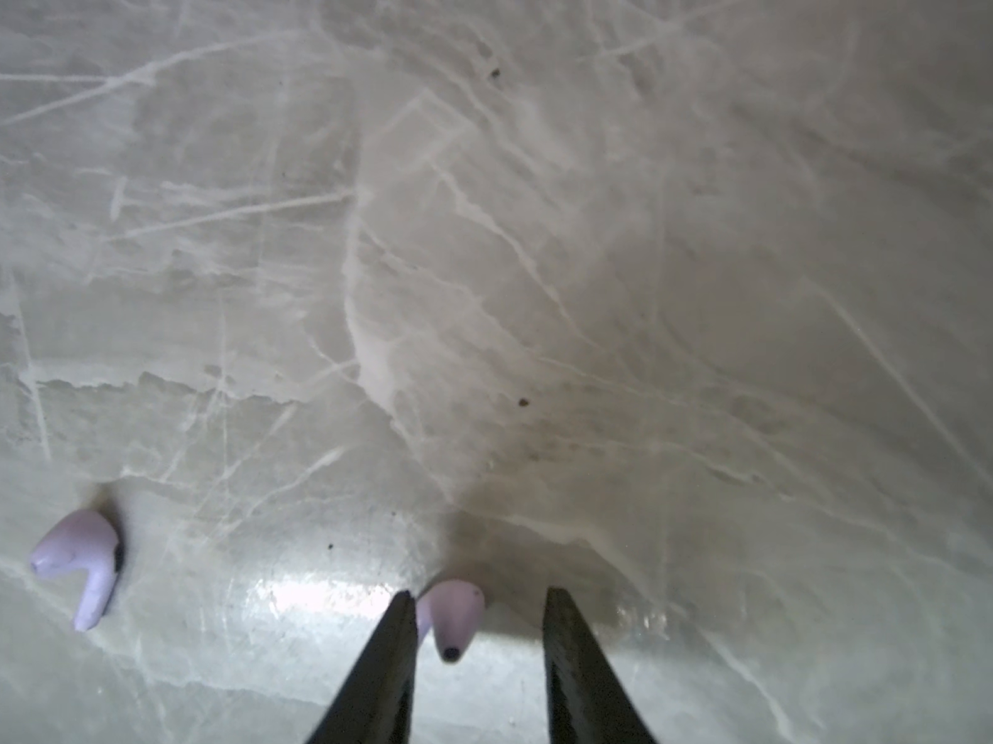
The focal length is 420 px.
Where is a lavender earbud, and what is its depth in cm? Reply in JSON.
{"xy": [78, 545], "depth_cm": 10.9}
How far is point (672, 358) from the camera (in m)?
0.102
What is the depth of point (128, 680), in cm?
12.2
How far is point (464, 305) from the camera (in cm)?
10.6
